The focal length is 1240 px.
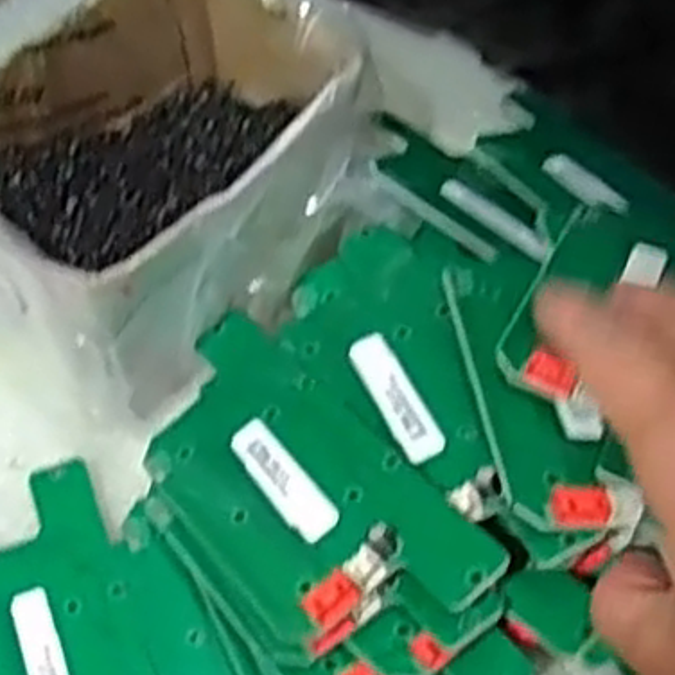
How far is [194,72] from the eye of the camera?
1.463 ft

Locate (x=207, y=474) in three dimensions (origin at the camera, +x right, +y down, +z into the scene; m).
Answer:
(-0.038, 0.040, 0.357)

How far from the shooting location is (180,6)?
16.70 inches

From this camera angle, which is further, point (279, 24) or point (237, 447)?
point (279, 24)

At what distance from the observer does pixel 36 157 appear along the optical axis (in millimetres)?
404

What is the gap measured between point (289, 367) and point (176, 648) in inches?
3.54

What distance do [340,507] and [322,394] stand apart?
4.5cm

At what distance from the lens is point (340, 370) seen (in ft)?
1.208

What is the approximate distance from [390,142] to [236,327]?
0.082 meters

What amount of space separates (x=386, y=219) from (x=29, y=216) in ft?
0.363

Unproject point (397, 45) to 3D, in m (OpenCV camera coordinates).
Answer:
(0.023, -0.112, 0.489)

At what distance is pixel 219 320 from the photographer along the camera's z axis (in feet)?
1.293

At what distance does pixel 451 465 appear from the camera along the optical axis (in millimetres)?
336

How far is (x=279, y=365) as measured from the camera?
37.5 centimetres

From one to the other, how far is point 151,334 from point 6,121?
0.084m

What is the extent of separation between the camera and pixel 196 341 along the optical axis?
393 millimetres

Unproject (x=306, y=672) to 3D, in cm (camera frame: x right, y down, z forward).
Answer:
(-0.8, 8.7, 32.0)

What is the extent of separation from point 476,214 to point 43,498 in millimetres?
162

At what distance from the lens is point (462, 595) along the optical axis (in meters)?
0.296
